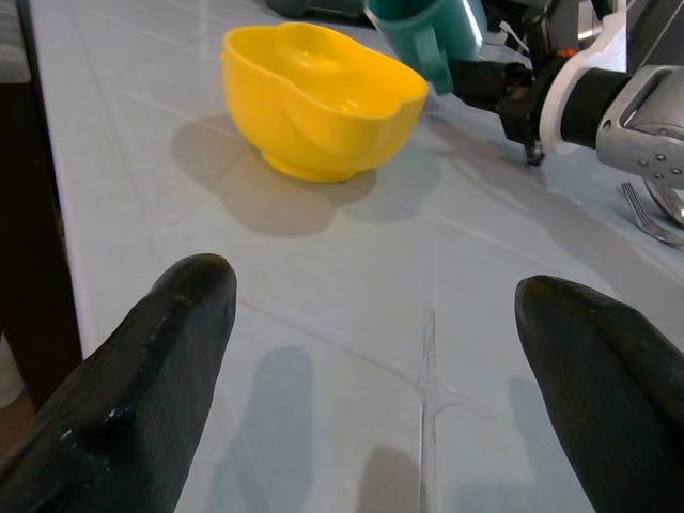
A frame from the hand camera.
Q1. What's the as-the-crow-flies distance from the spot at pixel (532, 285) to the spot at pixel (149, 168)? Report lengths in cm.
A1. 18.6 centimetres

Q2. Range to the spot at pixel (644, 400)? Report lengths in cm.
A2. 6.0 centimetres

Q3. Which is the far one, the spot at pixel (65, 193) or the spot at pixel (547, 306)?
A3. the spot at pixel (65, 193)

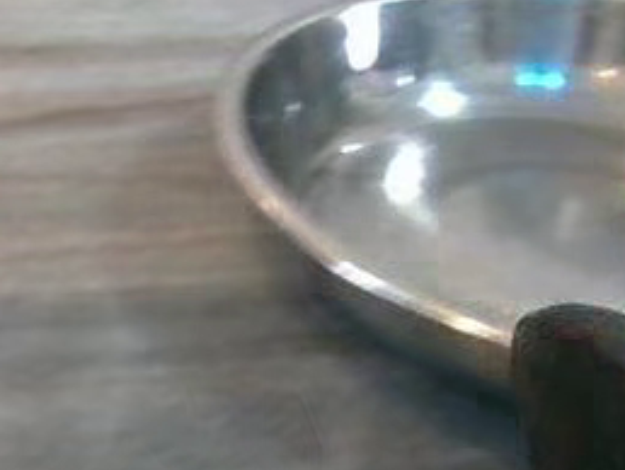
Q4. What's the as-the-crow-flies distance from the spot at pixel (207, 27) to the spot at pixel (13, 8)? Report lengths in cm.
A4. 6.8 centimetres

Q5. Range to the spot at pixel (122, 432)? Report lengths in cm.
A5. 16.6 centimetres

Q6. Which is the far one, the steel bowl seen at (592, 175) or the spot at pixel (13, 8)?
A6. the spot at pixel (13, 8)

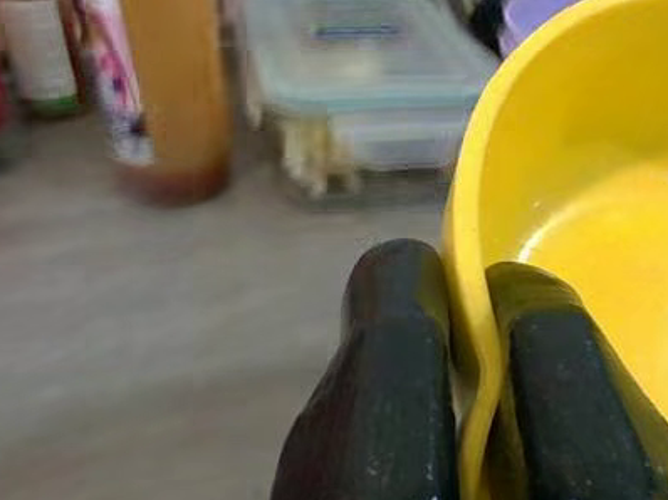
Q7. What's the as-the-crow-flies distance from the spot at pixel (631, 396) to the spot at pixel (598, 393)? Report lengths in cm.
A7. 0.4 centimetres

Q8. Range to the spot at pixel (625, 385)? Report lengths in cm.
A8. 6.3 centimetres

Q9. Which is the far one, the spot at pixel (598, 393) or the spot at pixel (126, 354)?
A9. the spot at pixel (126, 354)

